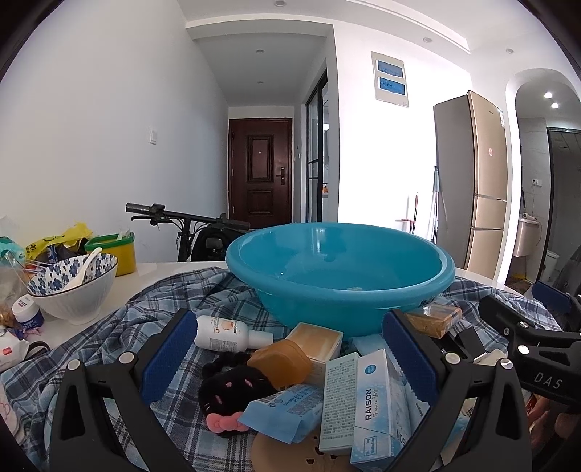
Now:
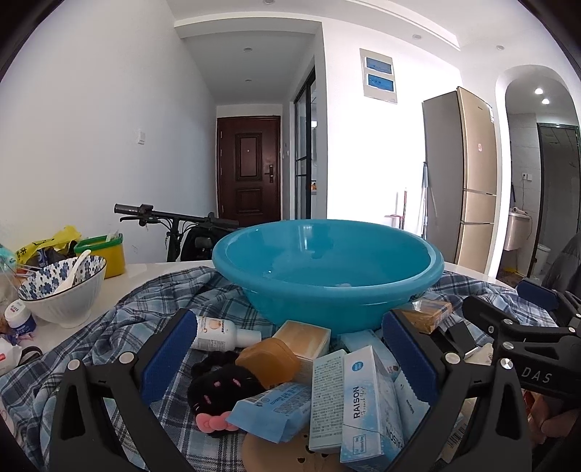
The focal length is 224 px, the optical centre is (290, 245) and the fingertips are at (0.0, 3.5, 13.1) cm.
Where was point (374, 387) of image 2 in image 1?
[386, 389]
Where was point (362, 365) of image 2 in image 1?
[375, 369]
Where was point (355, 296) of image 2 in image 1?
[367, 299]
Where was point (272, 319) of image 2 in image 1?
[283, 321]
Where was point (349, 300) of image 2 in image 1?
[361, 304]
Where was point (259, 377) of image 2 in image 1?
[270, 378]
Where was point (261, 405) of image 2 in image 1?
[275, 406]
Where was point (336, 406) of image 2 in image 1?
[348, 408]
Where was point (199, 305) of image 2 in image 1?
[210, 306]
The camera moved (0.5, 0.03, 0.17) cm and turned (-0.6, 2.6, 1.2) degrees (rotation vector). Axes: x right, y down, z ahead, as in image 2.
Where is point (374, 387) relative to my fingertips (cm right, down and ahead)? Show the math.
In image 1: (386, 389)
Lens distortion: too large to triangulate
Estimated depth ≈ 10.7 cm
Right of the camera ≈ 5.0 cm
Down from the camera ≈ 8.5 cm
Offset = (right, down, depth) − fingertips = (5.0, 8.5, 10.7) − (0.0, 3.5, 13.1) = (5.0, 5.0, -2.4) cm
Between the fingers? no
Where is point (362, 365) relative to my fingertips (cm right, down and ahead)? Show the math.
In image 1: (375, 369)
Lens distortion: too large to triangulate
Estimated depth ≈ 12.9 cm
Right of the camera ≈ 4.9 cm
Down from the camera ≈ 8.1 cm
Offset = (right, down, depth) − fingertips = (4.9, 8.1, 12.9) − (0.0, 3.5, 13.1) = (4.9, 4.6, -0.2) cm
Between the fingers? no
